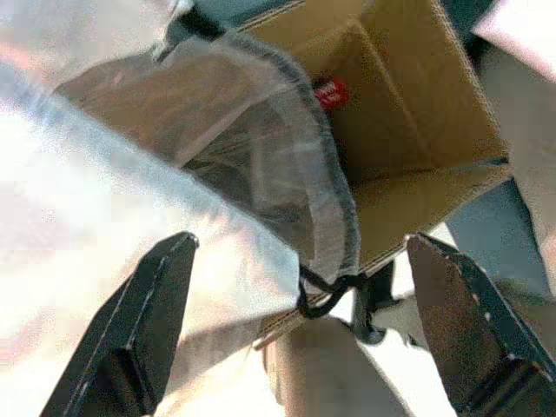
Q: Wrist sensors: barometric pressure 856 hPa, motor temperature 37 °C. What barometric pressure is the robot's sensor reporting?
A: The barometric pressure reading is 856 hPa.
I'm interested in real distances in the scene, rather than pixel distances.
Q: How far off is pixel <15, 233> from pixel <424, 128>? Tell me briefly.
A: Approximately 17.7 inches.
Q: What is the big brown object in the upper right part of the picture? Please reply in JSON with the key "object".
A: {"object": "open cardboard box"}
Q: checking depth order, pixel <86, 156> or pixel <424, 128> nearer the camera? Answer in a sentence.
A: Pretty sure it's pixel <86, 156>.
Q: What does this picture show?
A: It shows a gripper's view of a see-through mesh bag with a black cord, next to an open cardboard box.
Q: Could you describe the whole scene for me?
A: An open brown cardboard box sits tilted in the upper part of the view, with a sheer mesh bag with dark edging and a black cord in front of it. A pale, brightly lit piece of material fills much of the left side. Two dark gripper fingers reach in from the lower left and lower right.
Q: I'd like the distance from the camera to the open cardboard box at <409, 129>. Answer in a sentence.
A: Its depth is about 18.7 inches.
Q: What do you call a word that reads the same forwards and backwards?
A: A word that reads the same in both directions is called a palindrome.
